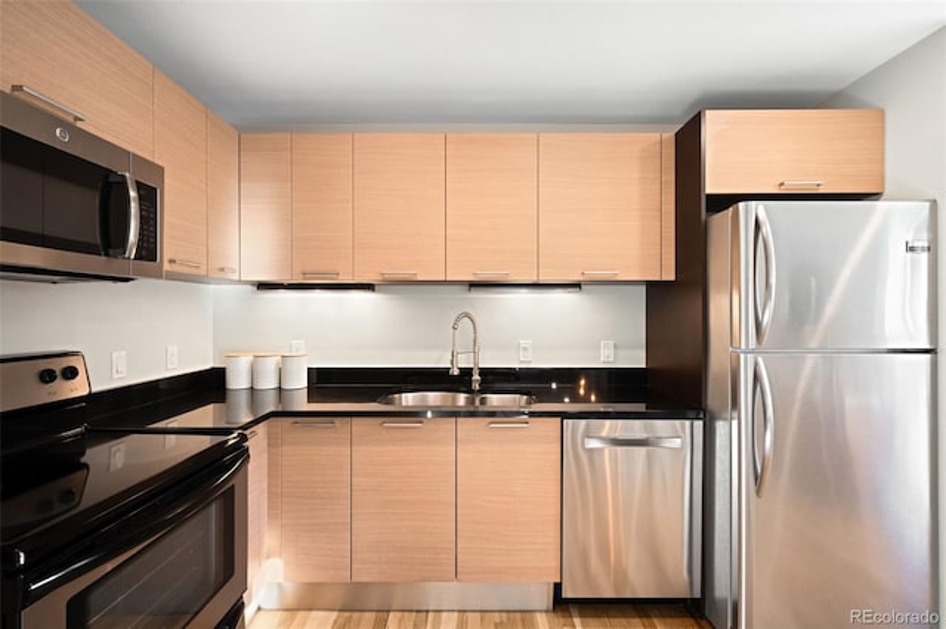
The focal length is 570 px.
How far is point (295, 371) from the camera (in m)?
2.867
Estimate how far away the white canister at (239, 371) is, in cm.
282.8
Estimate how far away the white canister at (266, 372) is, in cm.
283.6
